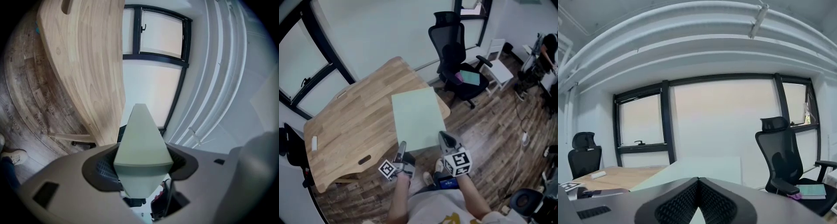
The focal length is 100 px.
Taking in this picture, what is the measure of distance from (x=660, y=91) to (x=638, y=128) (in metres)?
0.587

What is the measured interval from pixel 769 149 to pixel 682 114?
3.417 feet

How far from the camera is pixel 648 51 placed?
99.8 cm

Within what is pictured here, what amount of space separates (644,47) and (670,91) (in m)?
0.604

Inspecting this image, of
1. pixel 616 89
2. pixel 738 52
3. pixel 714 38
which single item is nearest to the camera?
pixel 714 38

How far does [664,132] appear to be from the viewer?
46.81 inches

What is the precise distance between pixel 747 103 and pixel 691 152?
3.173 ft

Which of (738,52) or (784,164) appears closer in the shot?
(784,164)

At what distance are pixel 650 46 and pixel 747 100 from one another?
4.256 feet

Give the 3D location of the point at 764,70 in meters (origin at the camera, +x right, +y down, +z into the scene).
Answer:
(0.903, -0.593, 1.198)

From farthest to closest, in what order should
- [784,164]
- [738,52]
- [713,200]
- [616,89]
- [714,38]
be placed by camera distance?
[616,89], [738,52], [714,38], [784,164], [713,200]

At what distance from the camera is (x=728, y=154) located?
1.148 m

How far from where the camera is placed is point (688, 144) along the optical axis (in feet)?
3.963

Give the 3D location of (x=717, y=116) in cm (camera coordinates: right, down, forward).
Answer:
(24.9, 6.0, 124.4)

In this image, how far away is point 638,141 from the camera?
1232mm

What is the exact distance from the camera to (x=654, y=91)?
129.7cm

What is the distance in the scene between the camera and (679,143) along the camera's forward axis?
3.997ft

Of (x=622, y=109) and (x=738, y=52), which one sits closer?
(x=738, y=52)

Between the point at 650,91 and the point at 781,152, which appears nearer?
the point at 781,152

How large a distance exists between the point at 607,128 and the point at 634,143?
1.447 ft

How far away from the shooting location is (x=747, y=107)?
1.244m

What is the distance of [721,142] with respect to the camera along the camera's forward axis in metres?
1.182

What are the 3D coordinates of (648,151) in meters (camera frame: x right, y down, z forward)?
(-0.637, 0.492, 1.158)
